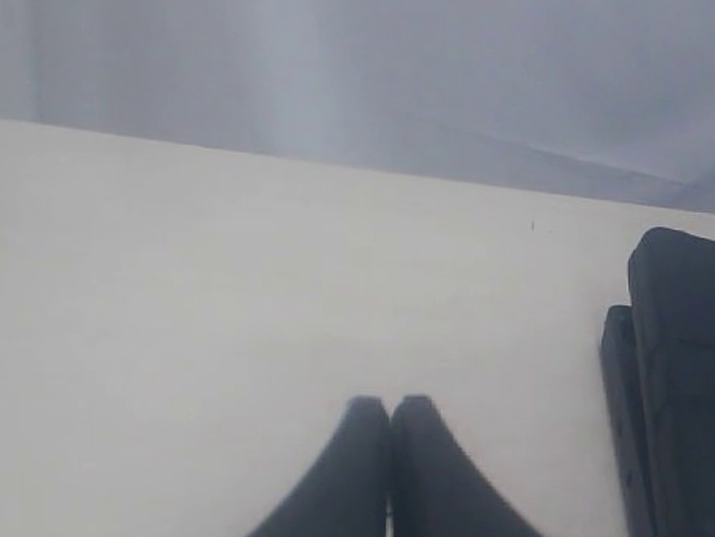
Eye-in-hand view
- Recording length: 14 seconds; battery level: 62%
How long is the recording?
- The recording is 14 seconds long.
- Work out how far the whitish curtain @ (x=444, y=30) is from the camera's viewpoint. I need it in inches.
- 39.2 inches
- Estimate, in the real 3D scene, the distance from the spot at pixel (x=95, y=522) to the pale table @ (x=129, y=328). I need it in inches.
- 5.3 inches
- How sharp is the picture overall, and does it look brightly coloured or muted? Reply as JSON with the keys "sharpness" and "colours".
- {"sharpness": "somewhat soft", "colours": "muted"}
- For this image, determine the depth of the spot at pixel (x=665, y=476). I need it in inches.
- 13.3 inches
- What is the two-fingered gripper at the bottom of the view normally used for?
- Grasping and holding objects
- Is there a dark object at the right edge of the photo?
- Yes, a dark object is partly visible at the right edge.
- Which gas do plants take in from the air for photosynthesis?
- Carbon dioxide
- Which is closest to the camera between the pale table @ (x=129, y=328) and the spot at pixel (x=95, y=522)?
- the spot at pixel (x=95, y=522)
